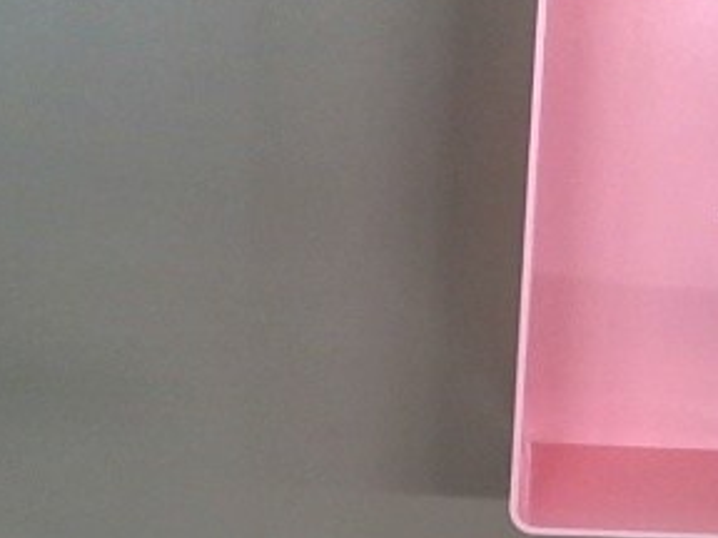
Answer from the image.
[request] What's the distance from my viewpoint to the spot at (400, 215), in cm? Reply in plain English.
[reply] In this image, the depth of the spot at (400, 215) is roughly 58.2 centimetres.
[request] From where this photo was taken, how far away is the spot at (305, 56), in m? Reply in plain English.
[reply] In camera coordinates, the spot at (305, 56) has a depth of 0.568 metres.
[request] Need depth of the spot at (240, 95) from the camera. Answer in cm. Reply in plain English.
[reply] The spot at (240, 95) lies at roughly 57.7 centimetres from the camera.
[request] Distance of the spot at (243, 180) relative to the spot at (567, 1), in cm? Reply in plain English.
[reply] The distance separating the spot at (567, 1) and the spot at (243, 180) is roughly 21.6 centimetres.
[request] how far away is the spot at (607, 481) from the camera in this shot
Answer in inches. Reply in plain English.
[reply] The spot at (607, 481) is at a depth of 22.0 inches.
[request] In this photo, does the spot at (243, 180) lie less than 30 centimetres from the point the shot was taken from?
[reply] no
